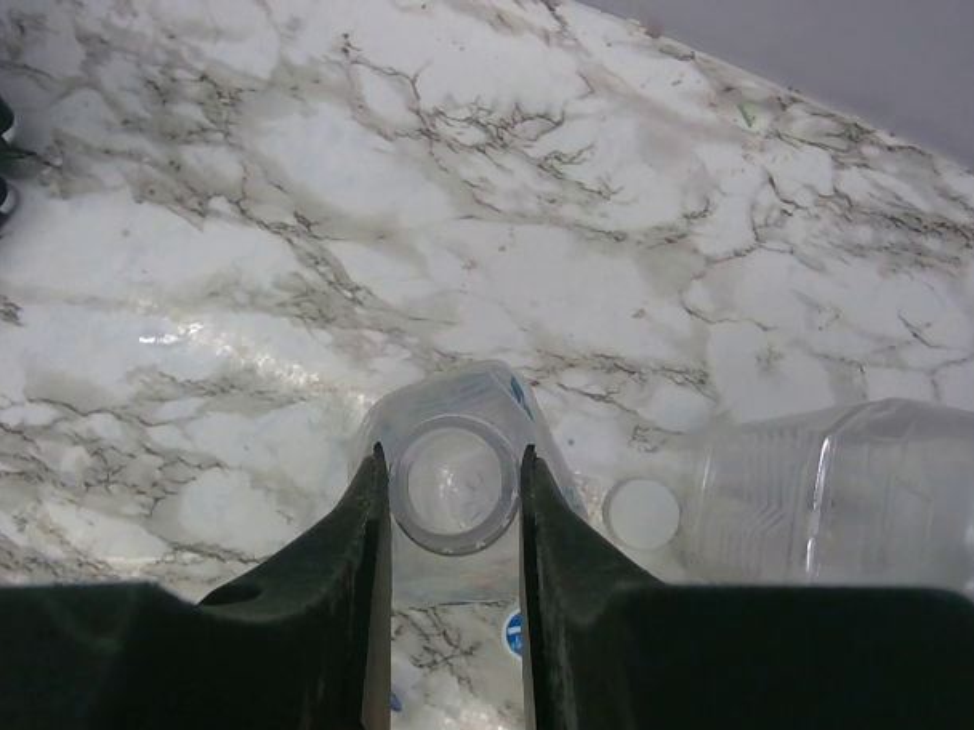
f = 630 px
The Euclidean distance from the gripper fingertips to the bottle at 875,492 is 0.12 metres.
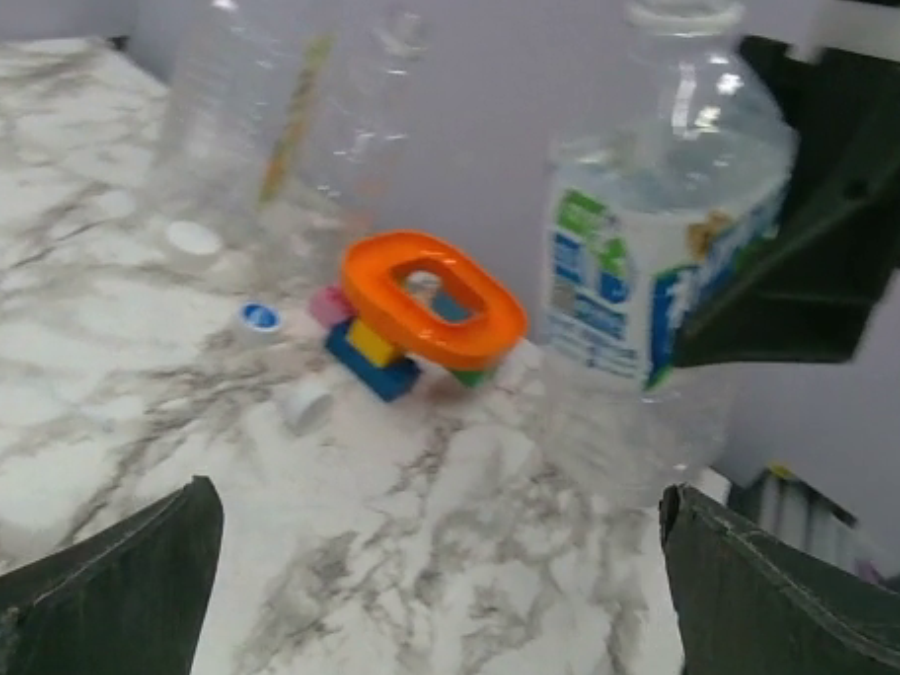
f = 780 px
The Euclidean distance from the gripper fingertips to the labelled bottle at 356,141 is 0.40 metres.
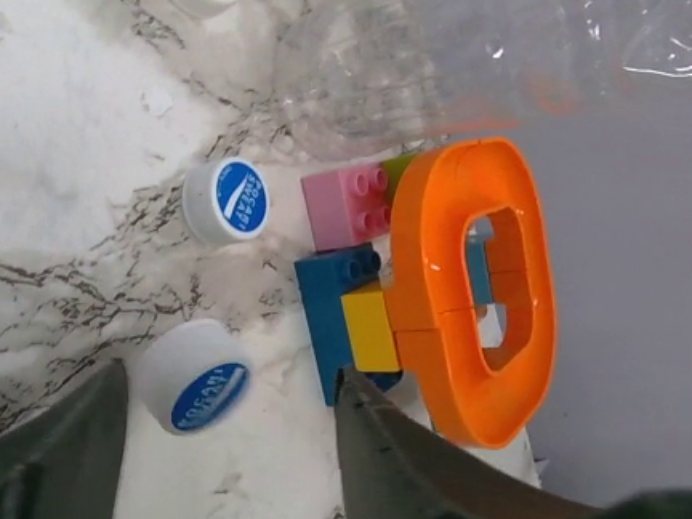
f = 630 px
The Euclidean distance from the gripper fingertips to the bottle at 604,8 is 0.16 metres.
